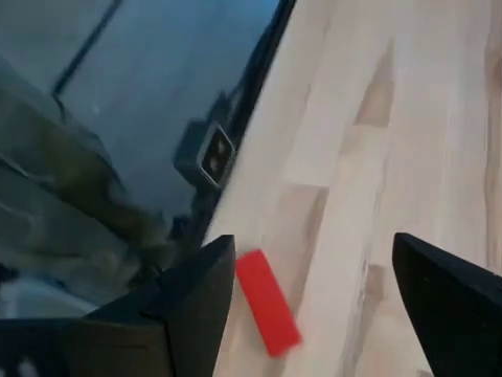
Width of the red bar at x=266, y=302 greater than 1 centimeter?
Yes
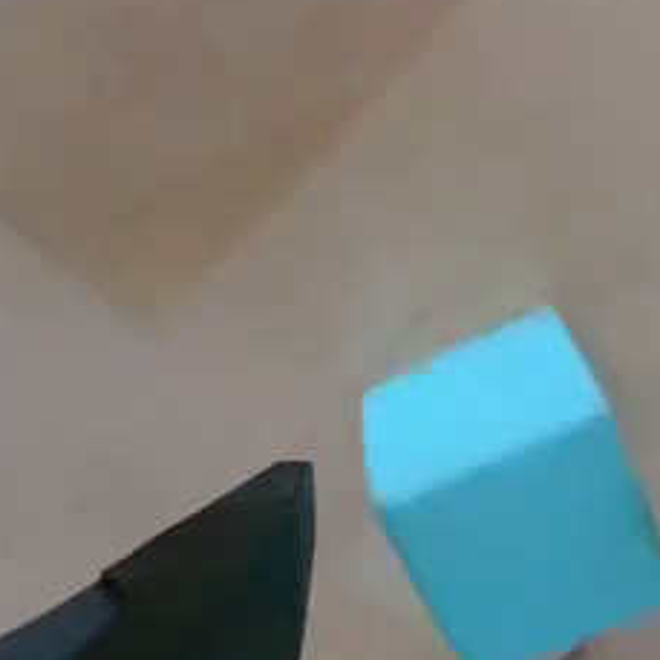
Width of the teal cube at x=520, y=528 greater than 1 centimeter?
Yes
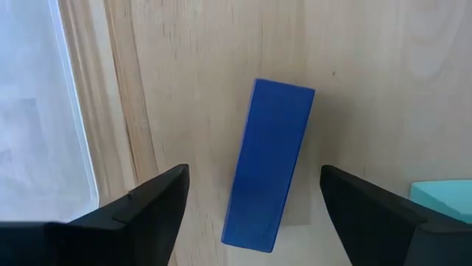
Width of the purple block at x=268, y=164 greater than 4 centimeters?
No
